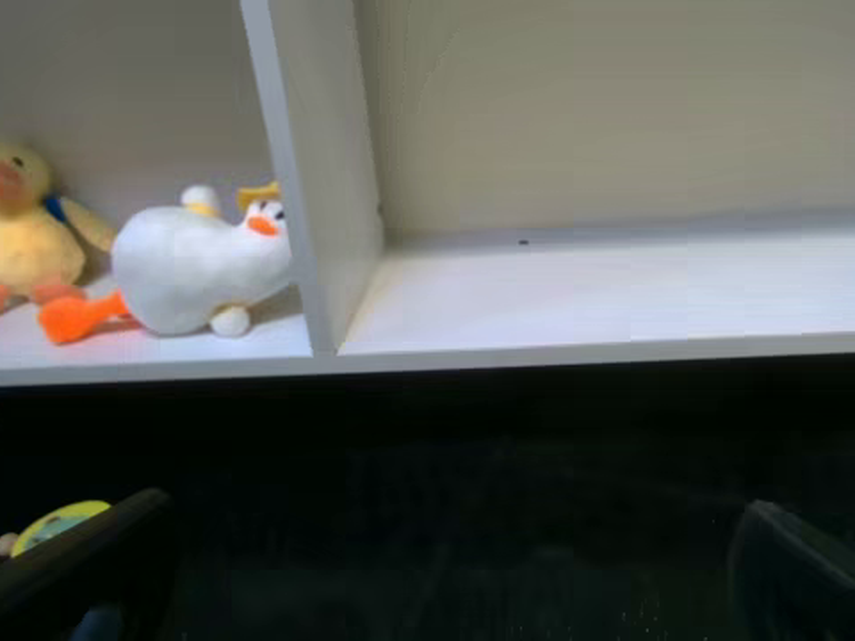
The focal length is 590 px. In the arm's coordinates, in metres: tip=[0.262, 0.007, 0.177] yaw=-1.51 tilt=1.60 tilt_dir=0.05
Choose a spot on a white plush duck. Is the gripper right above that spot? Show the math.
White plush duck: at (202, 267)
Where the gripper would land: below the image
Gap right in the image ≈ -0.150 m
Gap up in the image ≈ 0.230 m
Image right, in the arm's axes = (cos(yaw), sin(yaw)) = (cos(-1.51), sin(-1.51)) = (0.061, -0.998)
Image up, in the arm's axes = (-sin(yaw), cos(yaw)) = (0.998, 0.061)
Move = gap right × image right + gap up × image up = -0.150 × (0.061, -0.998) + 0.230 × (0.998, 0.061) = (0.220, 0.164) m
Goal = tip + move = (0.262, 0.007) + (0.220, 0.164) = (0.482, 0.171) m
Distance to move = √(0.220² + 0.164²) = 0.274 m
Lined up (within 0.02 m)? 0.274 ≥ 0.02, so no
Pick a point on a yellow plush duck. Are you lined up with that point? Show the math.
Yellow plush duck: at (8, 234)
Where the gripper would land: below the image
Gap right in the image ≈ -0.321 m
Gap up in the image ≈ 0.309 m
Image right, in the arm's axes = (cos(yaw), sin(yaw)) = (cos(-1.51), sin(-1.51)) = (0.061, -0.998)
Image up, in the arm's axes = (-sin(yaw), cos(yaw)) = (0.998, 0.061)
Move = gap right × image right + gap up × image up = -0.321 × (0.061, -0.998) + 0.309 × (0.998, 0.061) = (0.289, 0.339) m
Goal = tip + move = (0.262, 0.007) + (0.289, 0.339) = (0.551, 0.346) m
Distance to move = √(0.289² + 0.339²) = 0.445 m
Lined up (within 0.02 m)? 0.445 ≥ 0.02, so no
